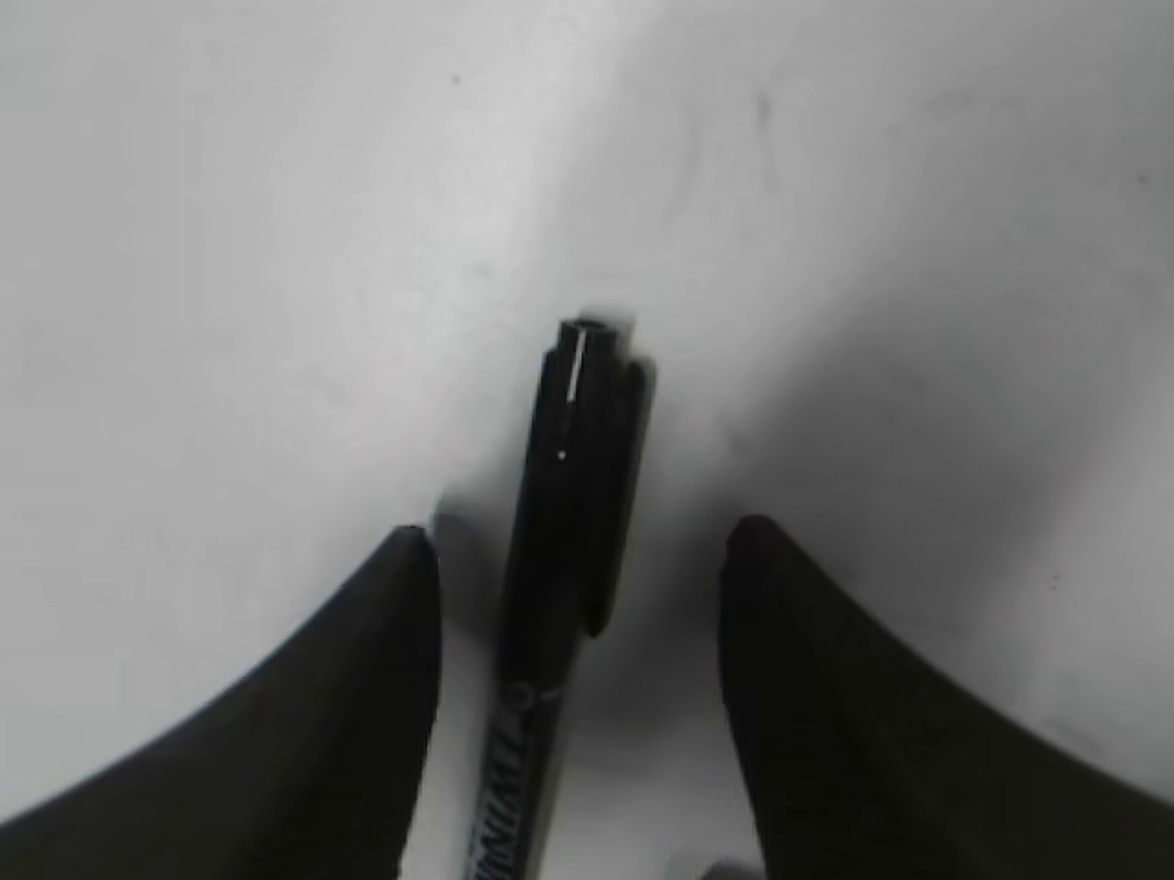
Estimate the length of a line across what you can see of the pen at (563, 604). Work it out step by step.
Real size ≈ 1.4 cm
Edges: (504, 594), (610, 613)
Size in pixels = √((610 - 504)² + (613 - 594)²) = 108 px
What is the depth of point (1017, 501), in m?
0.109
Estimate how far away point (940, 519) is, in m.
0.111
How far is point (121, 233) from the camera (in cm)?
11.2
